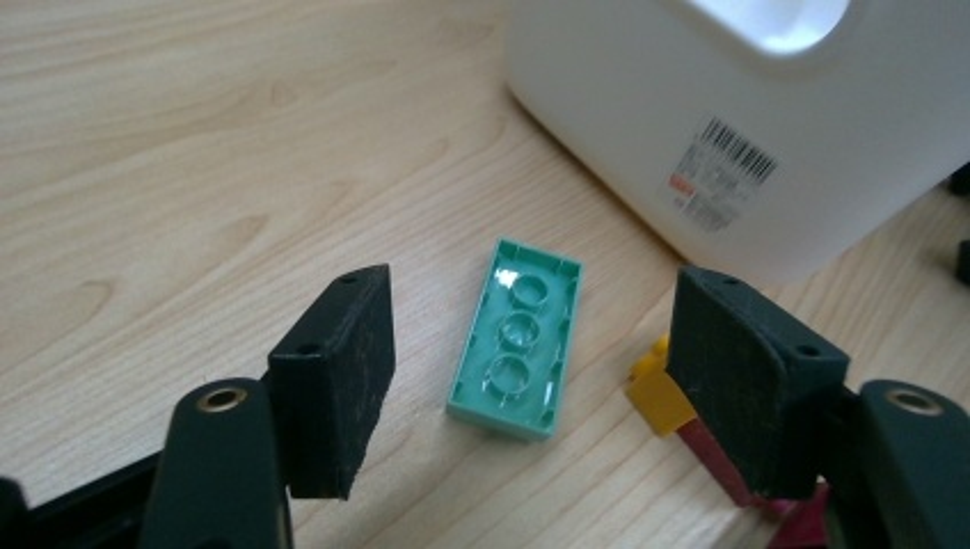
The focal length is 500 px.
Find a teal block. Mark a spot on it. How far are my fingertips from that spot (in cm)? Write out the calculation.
Where the fingertips would meet: pixel (527, 308), depth ≈ 11.4 cm
Teal block: pixel (511, 378), depth ≈ 15.3 cm
Ahead = object depth - fingertip depth = 15.3 - 11.4 = 3.9 cm
Right of the fingertips ≈ -0.2 cm
Down from the fingertips ≈ 2.4 cm
Straight-line distance = √(ahead² + right² + down²) = √(3.9² + (-0.2)² + 2.4²) = 4.6 cm
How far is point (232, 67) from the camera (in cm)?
21.9
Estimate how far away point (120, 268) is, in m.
0.16
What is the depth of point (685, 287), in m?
0.10
